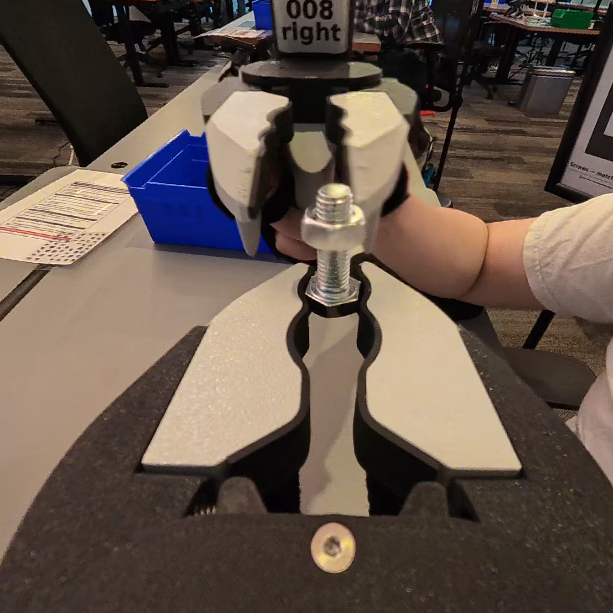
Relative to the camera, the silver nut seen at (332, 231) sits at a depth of 9.5 cm.
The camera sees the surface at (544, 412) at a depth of 7.1 cm.
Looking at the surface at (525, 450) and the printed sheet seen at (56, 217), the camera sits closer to the surface at (525, 450).
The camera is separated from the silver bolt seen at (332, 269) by 10.5 cm.
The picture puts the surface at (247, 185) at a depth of 10.8 cm.
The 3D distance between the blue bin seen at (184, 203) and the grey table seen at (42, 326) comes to 21.7 cm.
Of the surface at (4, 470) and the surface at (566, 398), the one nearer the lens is the surface at (4, 470).
